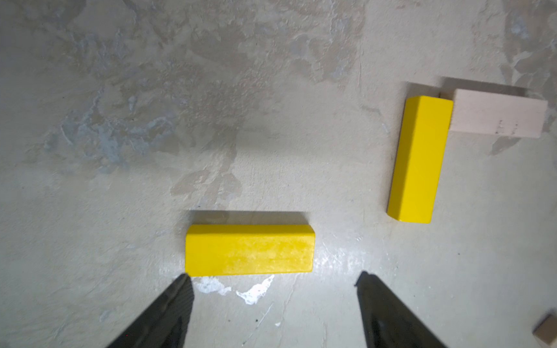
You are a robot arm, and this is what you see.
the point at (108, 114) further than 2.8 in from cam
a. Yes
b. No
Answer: a. Yes
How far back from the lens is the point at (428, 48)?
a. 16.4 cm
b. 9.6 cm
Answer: a. 16.4 cm
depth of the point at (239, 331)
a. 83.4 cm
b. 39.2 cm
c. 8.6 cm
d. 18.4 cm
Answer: d. 18.4 cm
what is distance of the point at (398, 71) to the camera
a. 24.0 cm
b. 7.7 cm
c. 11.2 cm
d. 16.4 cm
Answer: d. 16.4 cm
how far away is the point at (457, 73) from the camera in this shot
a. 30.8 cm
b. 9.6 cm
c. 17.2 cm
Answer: c. 17.2 cm
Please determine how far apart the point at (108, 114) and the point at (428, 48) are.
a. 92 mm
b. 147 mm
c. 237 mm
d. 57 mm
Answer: c. 237 mm
